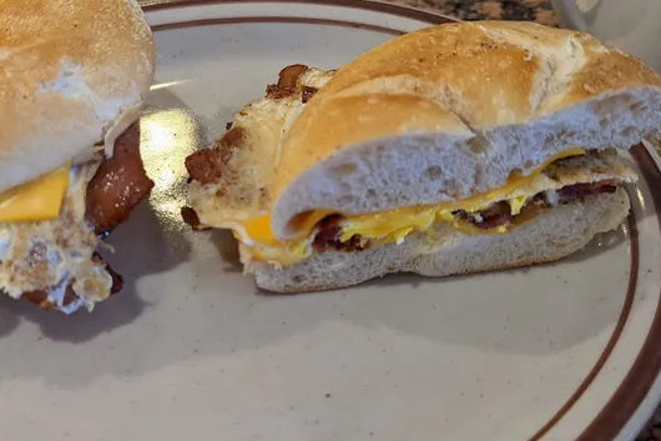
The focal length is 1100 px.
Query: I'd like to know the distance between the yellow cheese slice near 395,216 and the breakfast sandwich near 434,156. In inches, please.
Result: 0.8 inches
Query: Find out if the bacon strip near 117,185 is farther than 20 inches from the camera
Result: no
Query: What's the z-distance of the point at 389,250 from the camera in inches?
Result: 11.2 inches
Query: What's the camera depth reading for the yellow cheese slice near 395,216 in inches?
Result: 11.0 inches
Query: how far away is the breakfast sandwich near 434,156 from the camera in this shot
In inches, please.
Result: 10.5 inches
